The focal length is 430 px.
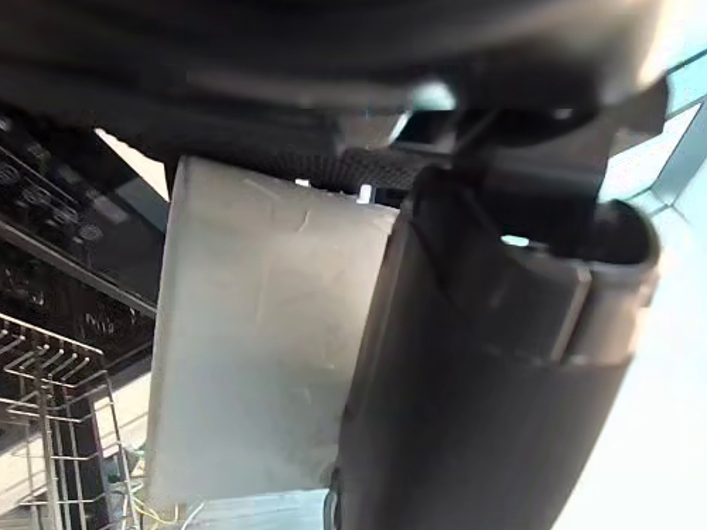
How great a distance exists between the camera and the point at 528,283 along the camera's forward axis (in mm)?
47

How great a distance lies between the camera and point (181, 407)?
0.283 ft

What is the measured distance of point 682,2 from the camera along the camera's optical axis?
45 millimetres

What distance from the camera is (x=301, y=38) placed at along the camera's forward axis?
0.150 ft

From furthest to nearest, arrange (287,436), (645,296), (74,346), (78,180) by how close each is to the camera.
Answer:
(74,346)
(78,180)
(287,436)
(645,296)

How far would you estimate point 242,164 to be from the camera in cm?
8.1

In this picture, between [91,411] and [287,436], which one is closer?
[287,436]

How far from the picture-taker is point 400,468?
2.38 inches

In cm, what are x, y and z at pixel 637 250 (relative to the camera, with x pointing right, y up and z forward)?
(3.4, 0.2, 5.4)

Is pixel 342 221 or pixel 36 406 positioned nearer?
pixel 342 221

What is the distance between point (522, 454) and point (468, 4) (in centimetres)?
5.1

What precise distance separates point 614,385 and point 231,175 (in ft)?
0.23

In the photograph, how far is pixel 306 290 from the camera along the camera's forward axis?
0.284ft

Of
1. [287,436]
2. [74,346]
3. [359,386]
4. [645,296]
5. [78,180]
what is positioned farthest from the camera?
[74,346]

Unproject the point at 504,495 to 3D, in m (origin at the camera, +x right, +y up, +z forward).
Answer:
(0.020, -0.031, 0.057)

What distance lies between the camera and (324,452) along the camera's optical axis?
0.09m

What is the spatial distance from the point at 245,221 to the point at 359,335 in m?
0.03

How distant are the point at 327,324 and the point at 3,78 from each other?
0.203 feet

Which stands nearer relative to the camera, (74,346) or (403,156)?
(403,156)

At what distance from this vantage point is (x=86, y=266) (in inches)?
15.71

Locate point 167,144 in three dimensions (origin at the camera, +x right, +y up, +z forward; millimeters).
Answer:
(-31, 20, 73)

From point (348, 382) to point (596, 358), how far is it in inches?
2.01

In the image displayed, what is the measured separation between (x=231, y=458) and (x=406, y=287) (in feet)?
0.20
